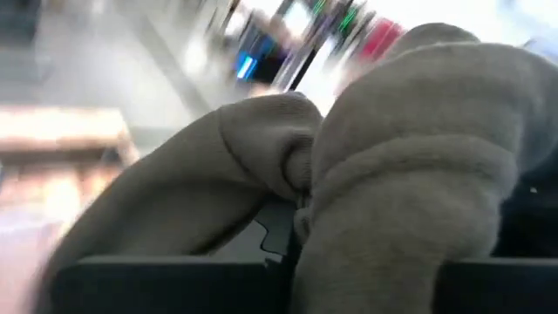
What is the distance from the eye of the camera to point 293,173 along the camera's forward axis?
9.7cm

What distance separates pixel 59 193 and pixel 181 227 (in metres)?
0.595

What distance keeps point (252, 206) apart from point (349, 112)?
56 millimetres

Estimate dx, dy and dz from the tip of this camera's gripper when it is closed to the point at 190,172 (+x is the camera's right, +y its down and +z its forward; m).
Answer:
(-0.046, -0.013, 0.003)

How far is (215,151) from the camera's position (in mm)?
111

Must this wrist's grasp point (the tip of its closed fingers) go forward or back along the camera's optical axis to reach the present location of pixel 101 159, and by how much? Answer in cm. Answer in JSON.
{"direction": "forward", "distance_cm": 55.8}

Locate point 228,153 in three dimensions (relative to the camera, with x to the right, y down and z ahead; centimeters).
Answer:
(-2.0, -0.2, 11.0)

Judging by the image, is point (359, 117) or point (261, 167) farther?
point (261, 167)

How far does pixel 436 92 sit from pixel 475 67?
1.5 centimetres

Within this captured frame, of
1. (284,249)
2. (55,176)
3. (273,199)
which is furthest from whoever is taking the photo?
(55,176)

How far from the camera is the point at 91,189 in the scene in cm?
59.5

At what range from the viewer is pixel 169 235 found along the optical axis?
0.114 m

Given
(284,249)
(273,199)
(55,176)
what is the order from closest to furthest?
(284,249), (273,199), (55,176)

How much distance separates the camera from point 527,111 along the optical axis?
77 mm

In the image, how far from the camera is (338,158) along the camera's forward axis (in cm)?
7.7

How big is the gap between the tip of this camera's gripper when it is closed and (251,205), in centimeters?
2.2

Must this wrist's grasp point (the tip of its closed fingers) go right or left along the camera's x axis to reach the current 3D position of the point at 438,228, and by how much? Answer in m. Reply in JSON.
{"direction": "right", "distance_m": 0.023}

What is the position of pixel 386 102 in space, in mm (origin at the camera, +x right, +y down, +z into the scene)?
(28, -14, 74)

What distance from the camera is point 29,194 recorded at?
1.728 feet

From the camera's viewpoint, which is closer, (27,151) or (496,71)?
(496,71)

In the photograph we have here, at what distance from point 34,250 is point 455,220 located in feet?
1.517

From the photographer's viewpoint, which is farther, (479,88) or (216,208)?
(216,208)

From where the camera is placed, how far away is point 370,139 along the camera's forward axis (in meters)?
0.073

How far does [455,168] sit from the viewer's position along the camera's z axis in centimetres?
6.7

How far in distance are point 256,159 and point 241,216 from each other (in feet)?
0.083

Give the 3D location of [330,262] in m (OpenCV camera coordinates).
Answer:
(0.011, 0.024, 0.064)
